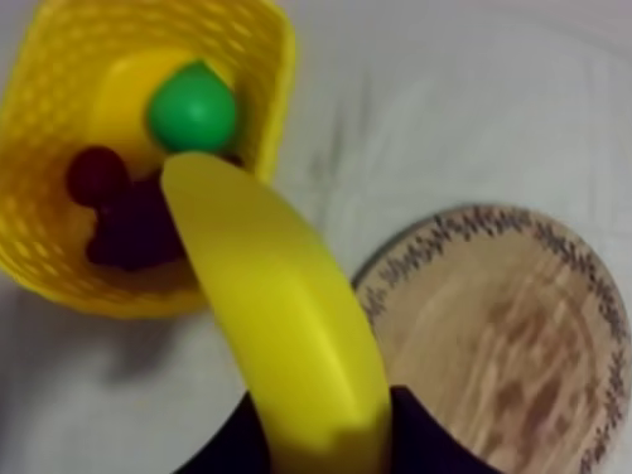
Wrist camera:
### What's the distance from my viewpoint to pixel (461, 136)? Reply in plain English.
The camera sees pixel (461, 136) at a depth of 16.0 inches.

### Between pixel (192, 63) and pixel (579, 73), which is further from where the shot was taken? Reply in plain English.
Of pixel (579, 73) and pixel (192, 63), the camera is farther from pixel (579, 73).

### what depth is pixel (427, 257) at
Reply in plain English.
By my estimate, pixel (427, 257) is 15.3 inches from the camera.

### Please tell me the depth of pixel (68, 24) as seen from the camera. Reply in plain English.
From where the picture was taken, pixel (68, 24) is about 11.0 inches away.

